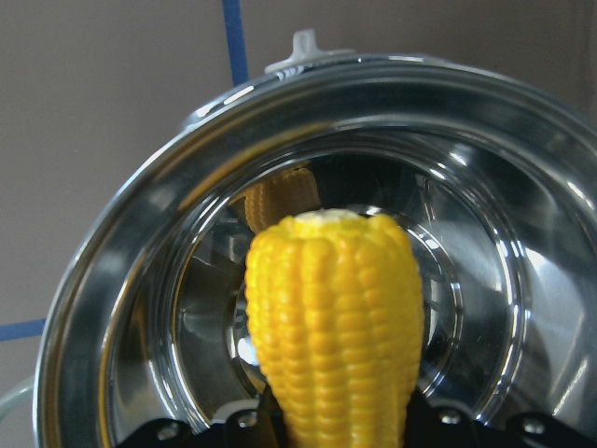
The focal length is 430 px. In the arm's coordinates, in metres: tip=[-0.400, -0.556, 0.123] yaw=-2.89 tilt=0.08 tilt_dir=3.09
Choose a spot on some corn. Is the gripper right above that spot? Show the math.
Corn: pixel (334, 310)
Spot straight below the gripper: (334, 380)
Offset right in the image: about -0.005 m
Offset up in the image: about 0.040 m
Image right, in the arm's axes = (cos(yaw), sin(yaw)) = (cos(-2.89), sin(-2.89)) = (-0.969, -0.249)
Image up, in the arm's axes = (-sin(yaw), cos(yaw)) = (0.249, -0.969)
Move = offset right * image right + offset up * image up = -0.005 * (-0.969, -0.249) + 0.040 * (0.249, -0.969) = (0.015, -0.038) m
Goal = tip + move = (-0.400, -0.556) + (0.015, -0.038) = (-0.385, -0.594) m
Distance to move = sqrt(0.015^2 + (-0.038)^2) = 0.041 m
Lined up (within 0.02 m)? 0.041 >= 0.02, so no
